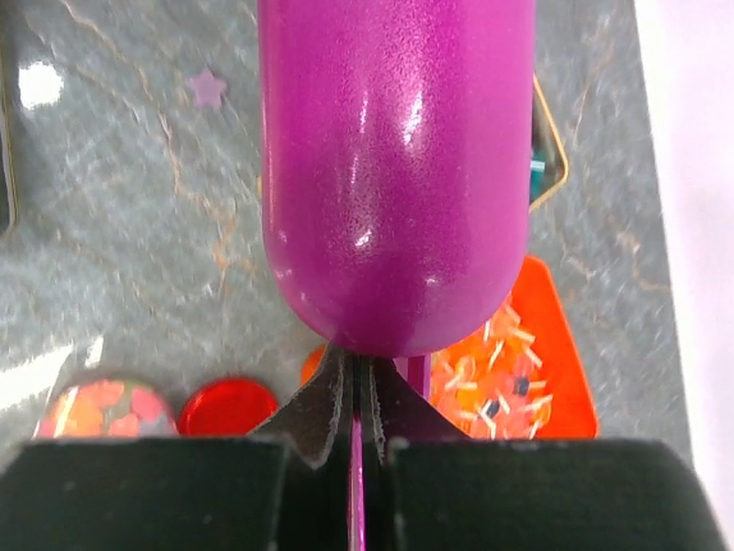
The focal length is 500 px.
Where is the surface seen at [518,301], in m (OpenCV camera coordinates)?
(0.123, 0.021, 0.405)

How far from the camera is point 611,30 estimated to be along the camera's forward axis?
1.388 feet

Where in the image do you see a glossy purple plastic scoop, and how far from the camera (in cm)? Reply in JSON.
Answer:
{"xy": [394, 160], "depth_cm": 8.4}

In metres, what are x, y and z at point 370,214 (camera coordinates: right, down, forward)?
(0.001, -0.011, 0.086)

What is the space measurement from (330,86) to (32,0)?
10.13 inches

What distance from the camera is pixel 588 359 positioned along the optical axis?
0.472 m

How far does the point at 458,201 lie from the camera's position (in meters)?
0.088

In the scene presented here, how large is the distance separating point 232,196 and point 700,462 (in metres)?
0.608

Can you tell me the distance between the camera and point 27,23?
25.2cm

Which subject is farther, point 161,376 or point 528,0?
point 161,376

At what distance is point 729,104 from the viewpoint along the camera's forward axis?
0.414m

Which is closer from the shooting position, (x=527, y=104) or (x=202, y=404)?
(x=527, y=104)

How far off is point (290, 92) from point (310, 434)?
0.059 m

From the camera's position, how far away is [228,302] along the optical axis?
0.317 metres

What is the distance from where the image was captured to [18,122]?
0.256 metres

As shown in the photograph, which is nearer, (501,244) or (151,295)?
(501,244)

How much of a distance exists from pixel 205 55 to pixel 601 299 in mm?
392

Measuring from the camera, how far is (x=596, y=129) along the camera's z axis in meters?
0.432
